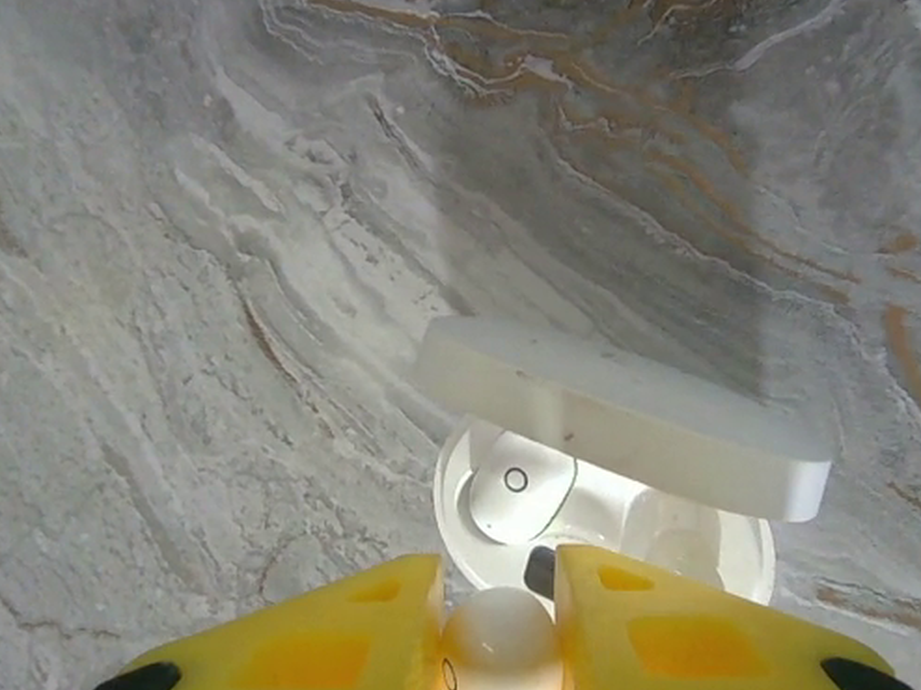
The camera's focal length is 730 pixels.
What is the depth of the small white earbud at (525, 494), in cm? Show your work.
Physical span ≈ 1.6 cm
Edges: (473, 475), (560, 508)
Apparent span = √((560 − 473)² + (508 − 475)²) = 93 px
Distance = focal length × physical span ÷ apparent span = 730 × 1.6 ÷ 93 = 12.6 cm
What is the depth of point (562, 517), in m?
0.13
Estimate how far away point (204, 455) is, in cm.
17.6
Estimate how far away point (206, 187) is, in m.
0.17
